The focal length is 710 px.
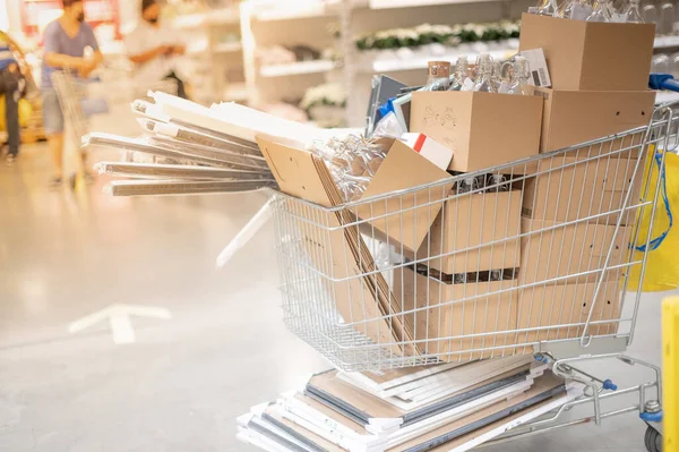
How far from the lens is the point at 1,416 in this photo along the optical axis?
2.63m

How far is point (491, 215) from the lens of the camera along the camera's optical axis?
171 cm

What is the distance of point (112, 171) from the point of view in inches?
64.6

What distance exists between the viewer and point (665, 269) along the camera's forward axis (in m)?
2.00

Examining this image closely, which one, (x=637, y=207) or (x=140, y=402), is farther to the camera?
(x=140, y=402)

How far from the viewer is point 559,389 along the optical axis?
2.08m

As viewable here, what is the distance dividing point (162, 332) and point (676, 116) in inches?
94.1

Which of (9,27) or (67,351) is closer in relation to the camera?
(67,351)

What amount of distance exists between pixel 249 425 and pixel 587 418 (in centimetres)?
98

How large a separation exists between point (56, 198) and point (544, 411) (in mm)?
5564

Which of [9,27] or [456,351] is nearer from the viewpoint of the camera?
[456,351]

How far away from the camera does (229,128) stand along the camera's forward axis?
172 cm

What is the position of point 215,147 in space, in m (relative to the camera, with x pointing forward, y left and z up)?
(1.74, 0.30, 0.19)

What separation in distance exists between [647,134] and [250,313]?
7.34 ft

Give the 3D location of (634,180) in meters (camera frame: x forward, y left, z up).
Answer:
(1.74, -0.72, 0.11)

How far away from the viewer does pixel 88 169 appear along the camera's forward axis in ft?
24.5

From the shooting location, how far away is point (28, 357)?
314 centimetres

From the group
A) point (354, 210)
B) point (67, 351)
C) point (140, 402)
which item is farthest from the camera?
point (67, 351)

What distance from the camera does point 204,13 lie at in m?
9.13

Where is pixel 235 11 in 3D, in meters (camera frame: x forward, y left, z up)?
(8.84, 1.28, 2.65)

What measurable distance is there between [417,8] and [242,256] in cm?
326

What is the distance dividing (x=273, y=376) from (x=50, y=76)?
492cm

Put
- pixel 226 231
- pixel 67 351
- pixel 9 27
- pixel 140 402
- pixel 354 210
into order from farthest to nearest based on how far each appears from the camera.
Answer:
1. pixel 9 27
2. pixel 226 231
3. pixel 67 351
4. pixel 140 402
5. pixel 354 210
